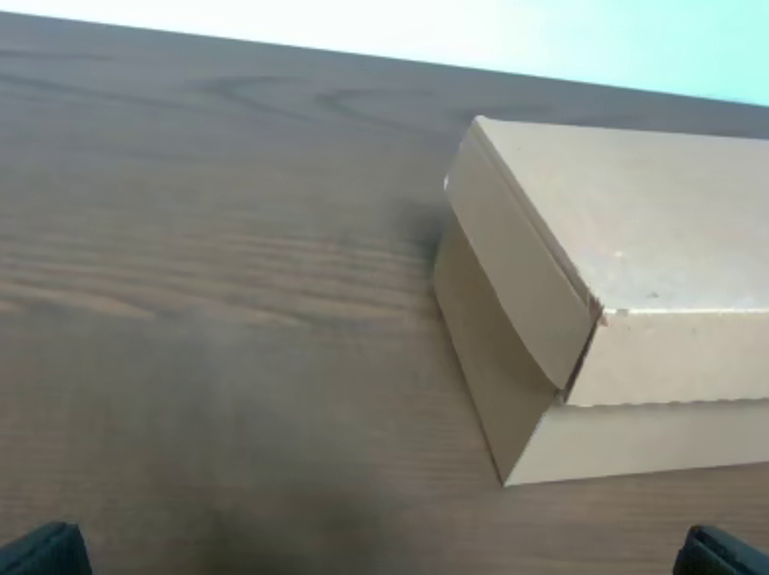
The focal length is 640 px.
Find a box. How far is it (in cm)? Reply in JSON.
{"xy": [713, 308], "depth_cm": 20.4}
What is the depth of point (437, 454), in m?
0.28
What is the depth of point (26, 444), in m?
0.25
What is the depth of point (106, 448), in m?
0.26
